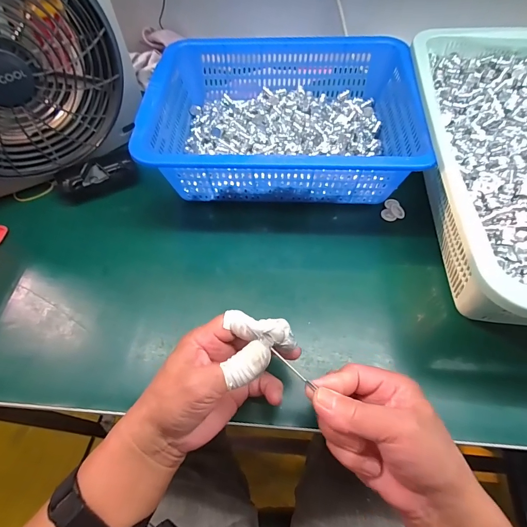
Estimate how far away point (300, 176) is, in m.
0.409
